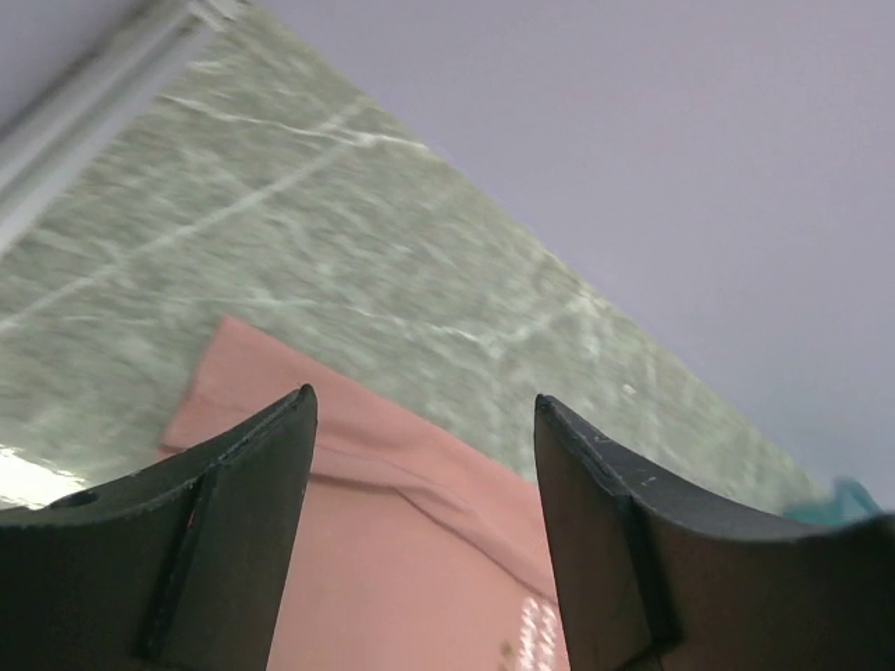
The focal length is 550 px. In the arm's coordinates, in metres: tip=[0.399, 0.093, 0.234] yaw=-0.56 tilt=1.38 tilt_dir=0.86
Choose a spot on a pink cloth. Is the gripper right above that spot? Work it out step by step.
Pink cloth: pixel (421, 572)
Where the gripper would land: (205, 502)
Gap right in the image: about 0.150 m
Gap up in the image: about -0.031 m
Image right, in the arm's axes = (cos(yaw), sin(yaw)) = (cos(-0.56), sin(-0.56)) = (0.847, -0.531)
Image up, in the arm's axes = (-sin(yaw), cos(yaw)) = (0.531, 0.847)
Move = gap right * image right + gap up * image up = 0.150 * (0.847, -0.531) + (-0.031) * (0.531, 0.847) = (0.111, -0.106) m
Target = tip + move = (0.399, 0.093) + (0.111, -0.106) = (0.510, -0.013) m
Length of the move = sqrt(0.111^2 + (-0.106)^2) = 0.153 m
Lined up (within 0.02 m)? 0.153 >= 0.02, so no
